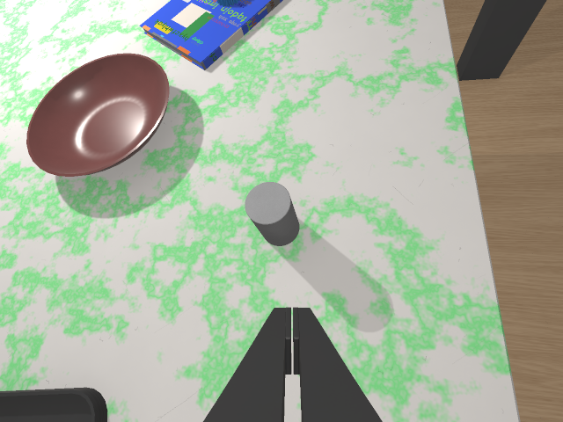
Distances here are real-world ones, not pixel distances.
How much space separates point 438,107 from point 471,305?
193 millimetres

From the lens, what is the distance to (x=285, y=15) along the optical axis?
39.9cm

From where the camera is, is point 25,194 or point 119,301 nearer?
point 119,301

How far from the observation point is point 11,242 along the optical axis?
1.079 ft

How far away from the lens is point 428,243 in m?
0.252

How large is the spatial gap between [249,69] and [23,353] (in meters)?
0.380

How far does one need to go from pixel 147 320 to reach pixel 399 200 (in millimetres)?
254

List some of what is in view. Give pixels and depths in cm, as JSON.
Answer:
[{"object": "book", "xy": [204, 26], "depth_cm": 40.0}, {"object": "bowl", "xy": [98, 115], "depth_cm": 37.9}, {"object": "cylinder", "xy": [273, 213], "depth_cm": 22.3}]

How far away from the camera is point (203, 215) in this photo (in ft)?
0.985

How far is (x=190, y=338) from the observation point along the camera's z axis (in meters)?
0.255

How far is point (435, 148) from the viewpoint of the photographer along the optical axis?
0.285m

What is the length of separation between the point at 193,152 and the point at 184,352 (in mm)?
204

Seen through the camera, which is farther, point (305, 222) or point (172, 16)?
point (172, 16)

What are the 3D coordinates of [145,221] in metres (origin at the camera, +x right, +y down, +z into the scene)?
(-0.142, 0.011, 0.309)

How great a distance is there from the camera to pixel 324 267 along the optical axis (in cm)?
25.9

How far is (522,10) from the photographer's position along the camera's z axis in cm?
107.5

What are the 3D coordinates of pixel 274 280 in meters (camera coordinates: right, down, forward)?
(-0.006, 0.061, 0.262)

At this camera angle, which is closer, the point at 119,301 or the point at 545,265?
the point at 119,301
